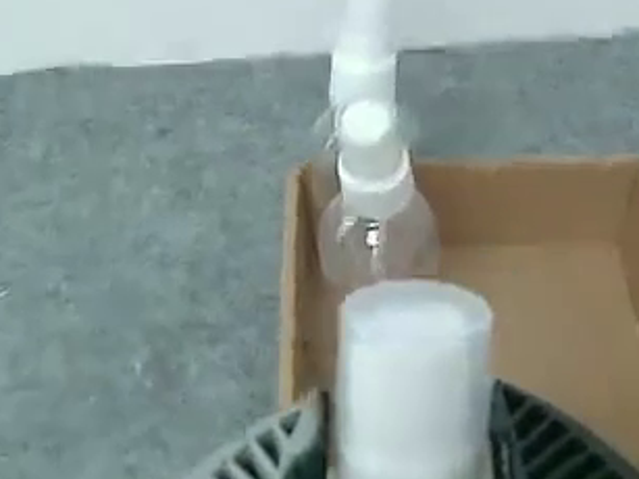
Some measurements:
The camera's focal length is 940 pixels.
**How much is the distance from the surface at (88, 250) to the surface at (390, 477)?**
Close to 38.6 cm.

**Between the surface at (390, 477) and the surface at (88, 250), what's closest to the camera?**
The surface at (390, 477), it seems.

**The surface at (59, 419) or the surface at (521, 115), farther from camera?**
The surface at (521, 115) sits farther back.

